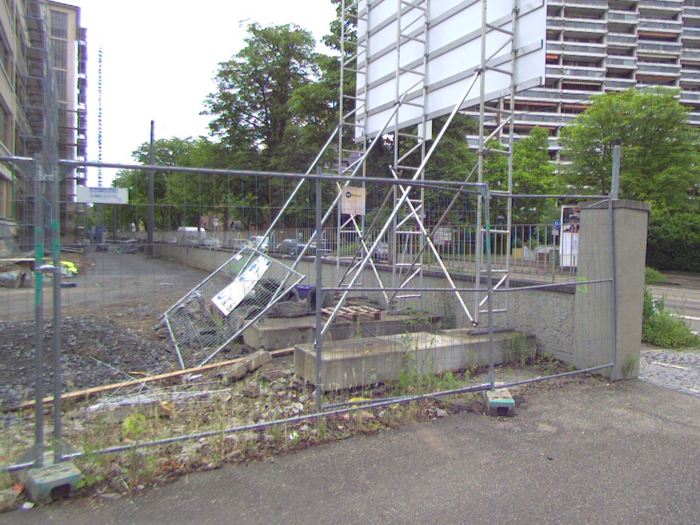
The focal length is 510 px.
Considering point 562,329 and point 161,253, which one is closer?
point 562,329

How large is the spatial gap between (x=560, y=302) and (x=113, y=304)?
9175 millimetres

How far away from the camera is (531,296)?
651 cm

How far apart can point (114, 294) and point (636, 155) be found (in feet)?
84.0

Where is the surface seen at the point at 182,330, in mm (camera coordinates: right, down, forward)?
(-2439, 962, 7766)

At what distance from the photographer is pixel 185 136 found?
5566cm

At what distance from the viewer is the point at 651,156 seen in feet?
83.4

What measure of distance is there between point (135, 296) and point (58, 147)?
63.2 metres

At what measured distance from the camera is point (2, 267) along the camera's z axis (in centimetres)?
2024

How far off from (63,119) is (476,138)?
72776mm

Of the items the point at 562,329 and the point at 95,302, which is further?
the point at 95,302

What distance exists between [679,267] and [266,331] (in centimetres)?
2975

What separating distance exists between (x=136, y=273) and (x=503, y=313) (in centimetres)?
1708

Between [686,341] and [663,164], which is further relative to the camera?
[663,164]

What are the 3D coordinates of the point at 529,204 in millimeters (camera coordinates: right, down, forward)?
(21678, -6644, 59359)

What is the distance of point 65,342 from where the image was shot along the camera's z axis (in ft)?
20.0

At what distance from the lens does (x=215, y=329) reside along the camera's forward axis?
302 inches

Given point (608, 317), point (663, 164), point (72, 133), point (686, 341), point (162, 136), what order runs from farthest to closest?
1. point (72, 133)
2. point (162, 136)
3. point (663, 164)
4. point (686, 341)
5. point (608, 317)

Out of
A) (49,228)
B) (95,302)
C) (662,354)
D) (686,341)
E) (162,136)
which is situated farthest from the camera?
(162,136)

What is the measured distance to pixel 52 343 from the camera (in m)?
5.99

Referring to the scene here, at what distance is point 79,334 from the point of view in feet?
20.6

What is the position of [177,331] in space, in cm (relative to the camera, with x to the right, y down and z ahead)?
(-251, 97, 782)

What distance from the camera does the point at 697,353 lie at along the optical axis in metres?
7.24
